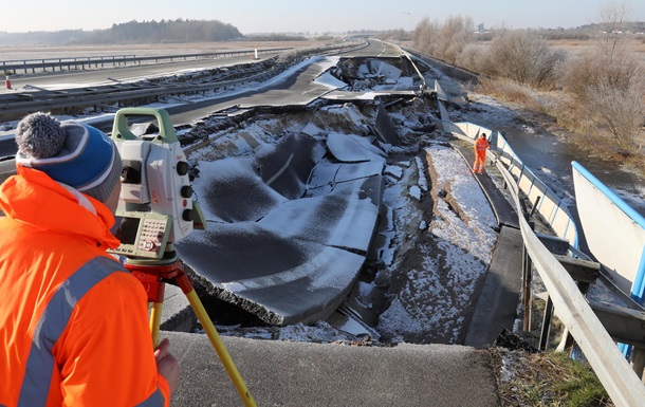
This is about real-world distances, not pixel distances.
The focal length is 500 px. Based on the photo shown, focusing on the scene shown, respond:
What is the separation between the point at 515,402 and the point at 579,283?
1.82 metres

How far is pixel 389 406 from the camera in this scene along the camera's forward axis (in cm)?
346

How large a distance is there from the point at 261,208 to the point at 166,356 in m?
9.46

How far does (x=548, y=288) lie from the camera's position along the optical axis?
414 centimetres

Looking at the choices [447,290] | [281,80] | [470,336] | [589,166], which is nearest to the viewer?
[470,336]

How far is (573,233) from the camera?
970 centimetres

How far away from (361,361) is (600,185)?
3.11m

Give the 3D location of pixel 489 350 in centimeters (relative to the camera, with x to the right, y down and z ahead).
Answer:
(135, 119, 402)

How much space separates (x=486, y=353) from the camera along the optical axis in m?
3.98

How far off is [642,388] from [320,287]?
5.49 metres

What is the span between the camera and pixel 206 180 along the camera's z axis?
10820 mm

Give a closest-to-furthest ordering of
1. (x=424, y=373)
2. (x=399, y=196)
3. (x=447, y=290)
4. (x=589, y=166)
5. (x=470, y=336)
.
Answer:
(x=424, y=373), (x=470, y=336), (x=447, y=290), (x=399, y=196), (x=589, y=166)

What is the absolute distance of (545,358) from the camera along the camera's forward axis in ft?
12.4

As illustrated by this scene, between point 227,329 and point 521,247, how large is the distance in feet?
22.2

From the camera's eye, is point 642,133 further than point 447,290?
Yes

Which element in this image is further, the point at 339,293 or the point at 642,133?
the point at 642,133

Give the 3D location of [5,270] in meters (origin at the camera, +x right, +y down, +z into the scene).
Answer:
(-0.95, 0.20, 1.49)

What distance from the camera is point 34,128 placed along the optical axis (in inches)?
63.0

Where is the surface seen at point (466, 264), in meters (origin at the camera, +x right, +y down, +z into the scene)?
(2.80, 1.19, 9.62)

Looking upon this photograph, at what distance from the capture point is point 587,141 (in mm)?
27969

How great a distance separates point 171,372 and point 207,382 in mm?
1846

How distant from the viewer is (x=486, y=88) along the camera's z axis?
152 feet

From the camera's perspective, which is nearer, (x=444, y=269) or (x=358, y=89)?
(x=444, y=269)
